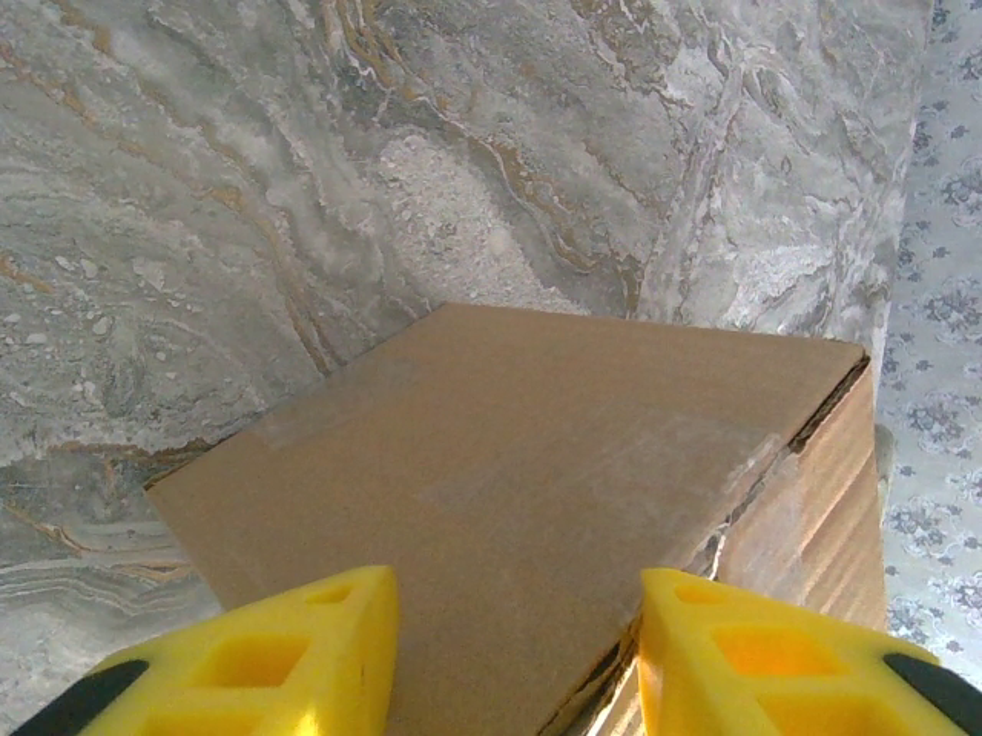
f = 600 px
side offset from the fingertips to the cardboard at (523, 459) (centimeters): right: 0.4
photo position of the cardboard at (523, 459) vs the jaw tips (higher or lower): higher
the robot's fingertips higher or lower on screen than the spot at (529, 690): higher
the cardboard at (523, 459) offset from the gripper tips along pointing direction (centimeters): 4.2
